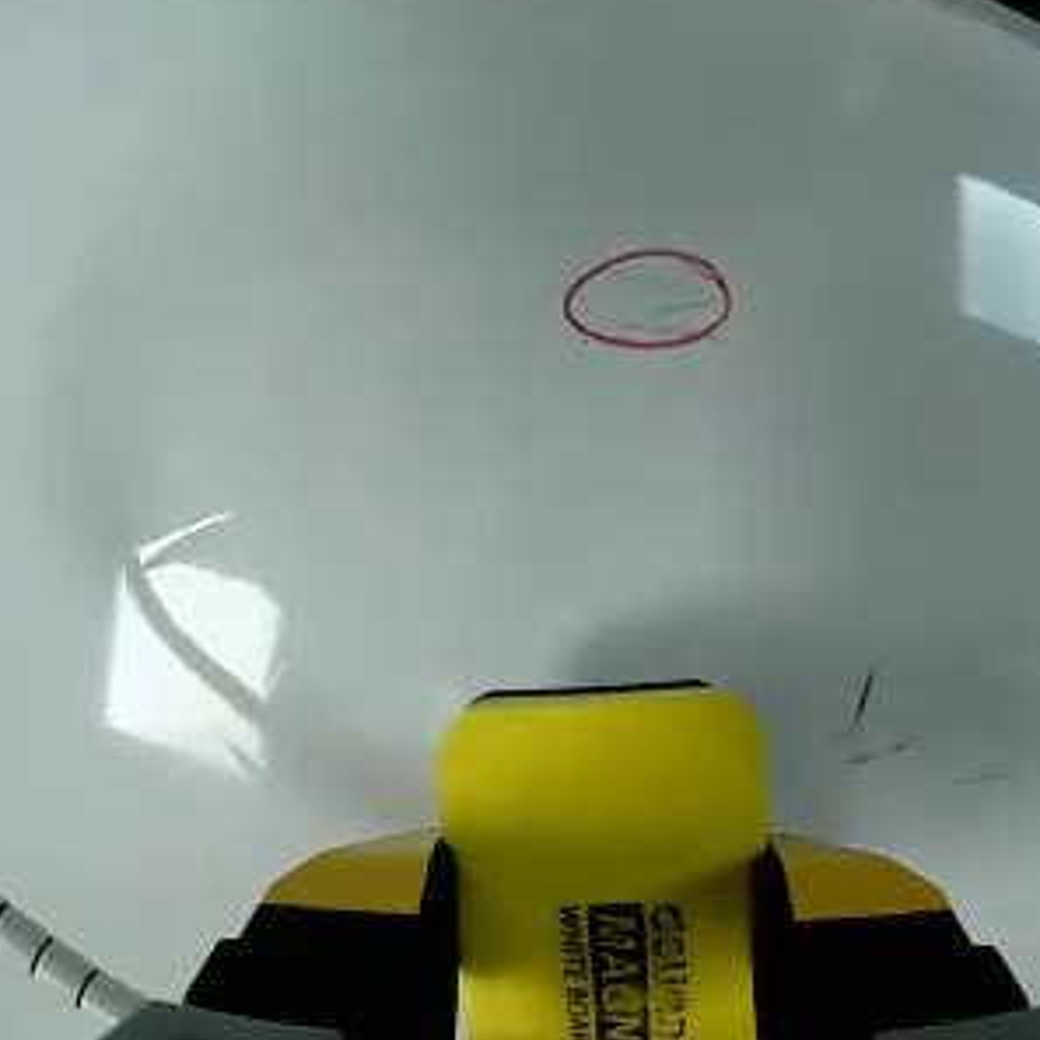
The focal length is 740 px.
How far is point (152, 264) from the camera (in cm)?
16.2
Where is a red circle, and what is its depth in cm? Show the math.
Position in the image: (677, 341)
Edges: (565, 299), (733, 299)
Size in the image = 733 - 565 = 168 px
Real size ≈ 4.1 cm
Depth = focal length · real size / size in the image = 740 · 4.1 / 168 = 18.1 cm
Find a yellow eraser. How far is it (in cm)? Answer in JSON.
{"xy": [600, 814], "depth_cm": 9.6}
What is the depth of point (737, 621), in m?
0.170
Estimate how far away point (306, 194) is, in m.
0.167
